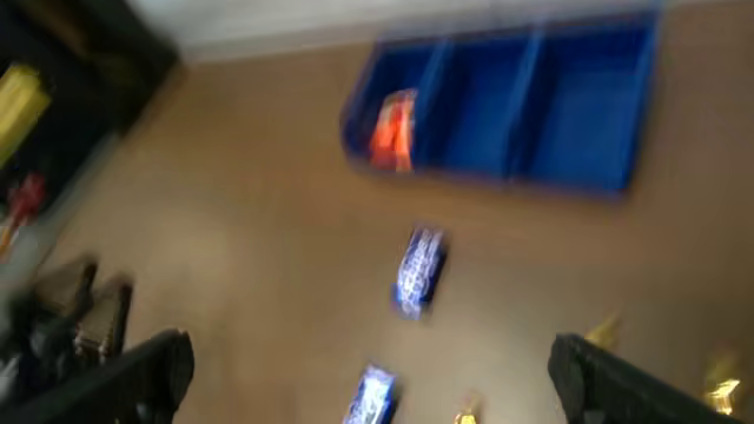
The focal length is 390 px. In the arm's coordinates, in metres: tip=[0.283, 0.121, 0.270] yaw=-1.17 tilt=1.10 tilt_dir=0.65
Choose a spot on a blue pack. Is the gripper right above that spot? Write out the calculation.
Blue pack: pixel (422, 260)
Where the gripper would land: (524, 417)
Offset right in the image ≈ -0.072 m
Offset up in the image ≈ 0.143 m
Image right, in the arm's axes = (cos(yaw), sin(yaw)) = (cos(-1.17), sin(-1.17)) = (0.390, -0.921)
Image up, in the arm's axes = (-sin(yaw), cos(yaw)) = (0.921, 0.390)
Move = offset right × image right + offset up × image up = -0.072 × (0.390, -0.921) + 0.143 × (0.921, 0.390) = (0.104, 0.122) m
Target = tip + move = (0.283, 0.121) + (0.104, 0.122) = (0.387, 0.243) m
Distance to move = √(0.104² + 0.122²) = 0.160 m
Lined up (within 0.02 m)? 0.160 ≥ 0.02, so no
